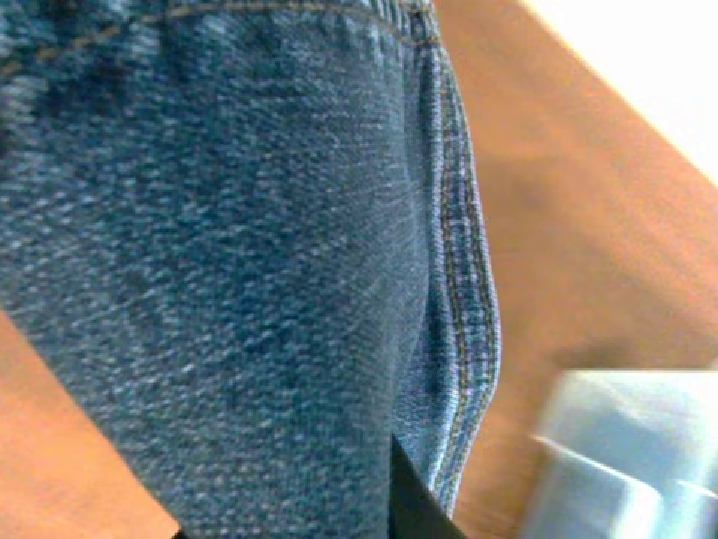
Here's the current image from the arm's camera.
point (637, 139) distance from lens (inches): 18
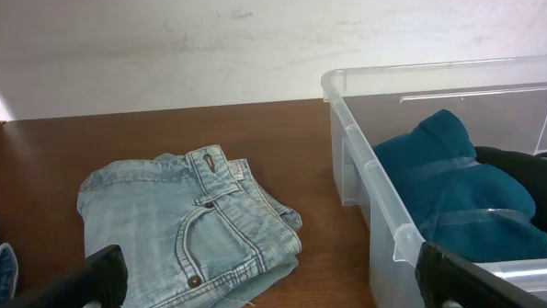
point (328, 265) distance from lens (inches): 11
